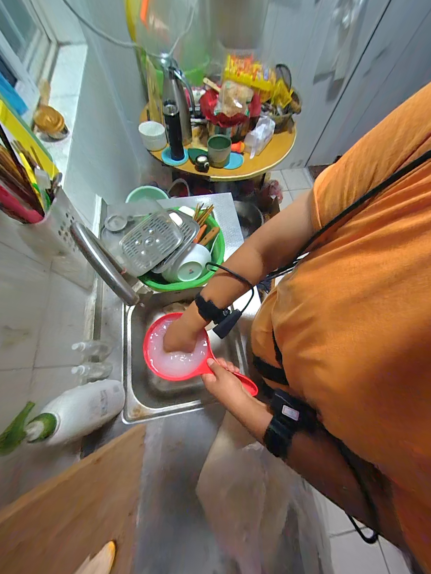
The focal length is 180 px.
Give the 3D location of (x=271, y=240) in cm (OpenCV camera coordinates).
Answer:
(9.5, -7.9, 30.6)

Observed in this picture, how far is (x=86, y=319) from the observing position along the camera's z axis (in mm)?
547

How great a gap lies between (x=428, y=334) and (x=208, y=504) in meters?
0.535

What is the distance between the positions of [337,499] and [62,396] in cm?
47.5

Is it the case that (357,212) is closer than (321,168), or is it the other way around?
(357,212)

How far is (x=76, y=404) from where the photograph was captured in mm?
345

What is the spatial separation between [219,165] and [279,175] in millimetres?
986

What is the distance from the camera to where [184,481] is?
475mm

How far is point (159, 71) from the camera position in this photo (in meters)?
0.851

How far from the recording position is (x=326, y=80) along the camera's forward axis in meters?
1.103

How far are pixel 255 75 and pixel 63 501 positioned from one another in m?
1.395

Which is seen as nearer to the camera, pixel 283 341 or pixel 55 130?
pixel 283 341

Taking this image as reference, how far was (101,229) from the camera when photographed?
2.207 ft

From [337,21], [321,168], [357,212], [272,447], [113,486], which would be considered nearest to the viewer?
[357,212]

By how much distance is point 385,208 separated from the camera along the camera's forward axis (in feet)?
0.561

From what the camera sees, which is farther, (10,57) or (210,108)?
(210,108)

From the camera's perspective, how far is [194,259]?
65.3cm

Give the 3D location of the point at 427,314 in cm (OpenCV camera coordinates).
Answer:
(17.0, 2.2, 14.5)

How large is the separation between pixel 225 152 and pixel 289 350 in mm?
853

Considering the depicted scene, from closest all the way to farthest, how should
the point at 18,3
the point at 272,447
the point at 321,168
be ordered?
1. the point at 272,447
2. the point at 18,3
3. the point at 321,168

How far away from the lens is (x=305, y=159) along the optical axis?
5.327 ft

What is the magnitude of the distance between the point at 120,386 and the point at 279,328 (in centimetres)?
47.3

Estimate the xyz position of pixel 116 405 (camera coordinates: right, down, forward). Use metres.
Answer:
(-0.253, 0.302, 0.465)
